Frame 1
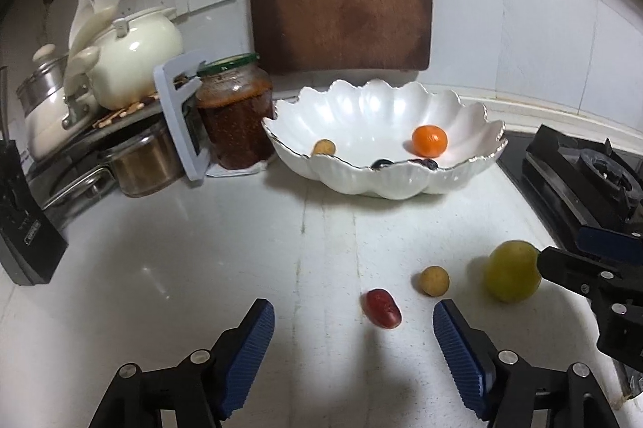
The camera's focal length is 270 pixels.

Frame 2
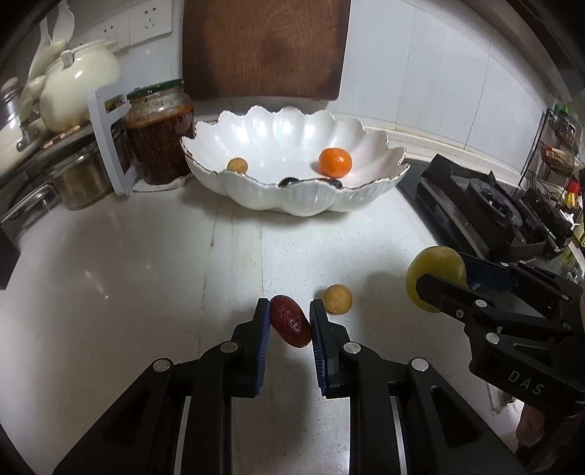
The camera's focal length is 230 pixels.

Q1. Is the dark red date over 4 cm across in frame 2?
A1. no

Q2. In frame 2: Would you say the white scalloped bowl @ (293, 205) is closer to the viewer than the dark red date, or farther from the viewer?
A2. farther

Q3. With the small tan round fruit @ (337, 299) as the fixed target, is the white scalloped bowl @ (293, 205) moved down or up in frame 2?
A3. down

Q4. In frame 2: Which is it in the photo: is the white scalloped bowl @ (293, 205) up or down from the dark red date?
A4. up

